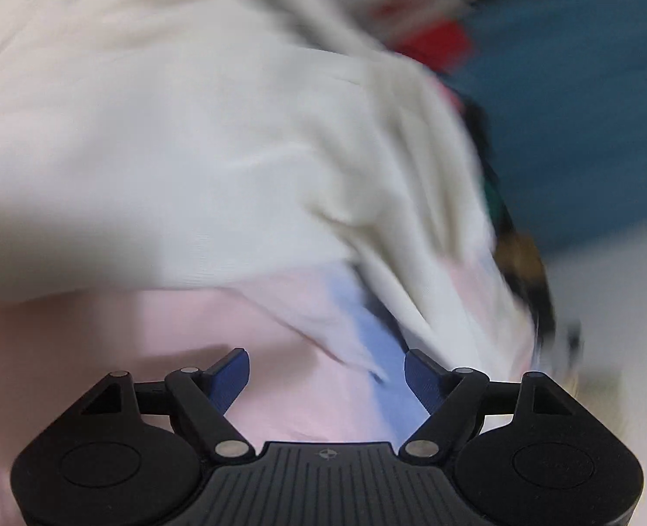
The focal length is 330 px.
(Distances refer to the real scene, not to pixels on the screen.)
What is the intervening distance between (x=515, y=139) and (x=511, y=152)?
0.284 feet

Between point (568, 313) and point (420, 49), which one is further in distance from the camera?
point (568, 313)

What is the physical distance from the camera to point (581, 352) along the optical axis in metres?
1.461

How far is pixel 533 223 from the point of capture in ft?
5.962

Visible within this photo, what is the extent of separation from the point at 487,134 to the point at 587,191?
78.8 centimetres

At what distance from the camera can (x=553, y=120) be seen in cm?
133.6

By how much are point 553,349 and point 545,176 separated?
42.48 inches

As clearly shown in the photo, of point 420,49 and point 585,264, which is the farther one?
point 585,264

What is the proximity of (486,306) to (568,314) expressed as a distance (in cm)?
164.5

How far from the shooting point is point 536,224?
181.6 centimetres

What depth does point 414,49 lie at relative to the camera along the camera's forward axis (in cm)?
108.8

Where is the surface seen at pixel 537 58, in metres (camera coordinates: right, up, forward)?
(1.077, 1.056, 1.131)

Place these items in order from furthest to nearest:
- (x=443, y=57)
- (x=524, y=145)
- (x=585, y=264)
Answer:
(x=585, y=264) → (x=524, y=145) → (x=443, y=57)

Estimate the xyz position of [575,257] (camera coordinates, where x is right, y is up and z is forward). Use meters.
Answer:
(1.851, 0.066, 1.853)

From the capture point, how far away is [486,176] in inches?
55.03

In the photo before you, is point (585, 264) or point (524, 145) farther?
point (585, 264)

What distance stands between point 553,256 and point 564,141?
0.897 meters

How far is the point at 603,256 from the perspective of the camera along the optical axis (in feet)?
5.571

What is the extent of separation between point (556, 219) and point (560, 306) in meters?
0.600

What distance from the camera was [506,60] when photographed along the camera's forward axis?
1203 millimetres

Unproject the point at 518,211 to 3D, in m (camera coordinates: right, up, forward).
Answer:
(1.256, 0.345, 1.809)

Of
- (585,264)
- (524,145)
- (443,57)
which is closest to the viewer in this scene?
(443,57)

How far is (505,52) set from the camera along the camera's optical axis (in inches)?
46.37
